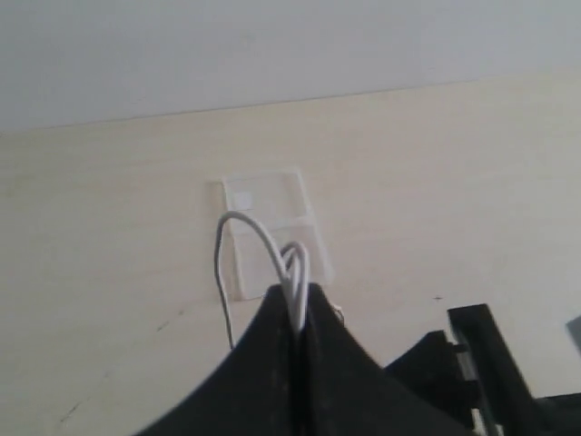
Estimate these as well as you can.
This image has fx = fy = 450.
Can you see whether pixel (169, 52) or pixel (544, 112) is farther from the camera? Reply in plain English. Pixel (544, 112).
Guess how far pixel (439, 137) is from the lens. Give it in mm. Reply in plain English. It's roughly 696 mm from the lens.
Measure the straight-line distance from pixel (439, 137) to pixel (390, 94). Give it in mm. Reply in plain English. 122 mm
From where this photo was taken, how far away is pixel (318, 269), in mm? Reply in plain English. I'd say 547 mm.
